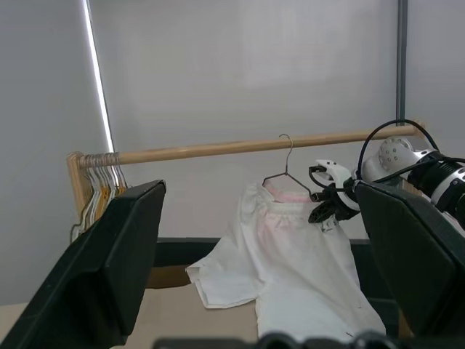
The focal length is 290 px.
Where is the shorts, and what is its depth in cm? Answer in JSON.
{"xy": [290, 254], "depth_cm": 62.9}
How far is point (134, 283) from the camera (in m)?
0.074
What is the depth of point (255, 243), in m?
0.685
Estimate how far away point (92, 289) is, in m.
0.062
